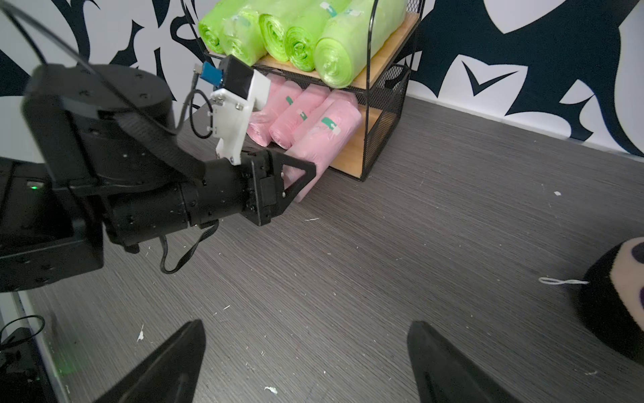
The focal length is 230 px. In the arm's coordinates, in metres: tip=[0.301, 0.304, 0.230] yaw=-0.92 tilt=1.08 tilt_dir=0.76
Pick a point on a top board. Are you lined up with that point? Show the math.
Top board: pixel (393, 42)
Spot straight below the gripper: (344, 357)
Error right in the image ≈ 0.094 m
Error up in the image ≈ 0.300 m
Image right, in the arm's axes = (cos(yaw), sin(yaw)) = (cos(-0.92), sin(-0.92)) = (0.606, -0.796)
Image up, in the arm's axes = (-sin(yaw), cos(yaw)) = (0.796, 0.606)
Move = error right × image right + error up × image up = 0.094 × (0.606, -0.796) + 0.300 × (0.796, 0.606) = (0.296, 0.107) m
New position = tip + move = (0.301, 0.304) + (0.296, 0.107) = (0.597, 0.411) m
Distance to move = √(0.296² + 0.107²) = 0.315 m
Lined up (within 0.02 m)? 0.315 ≥ 0.02, so no
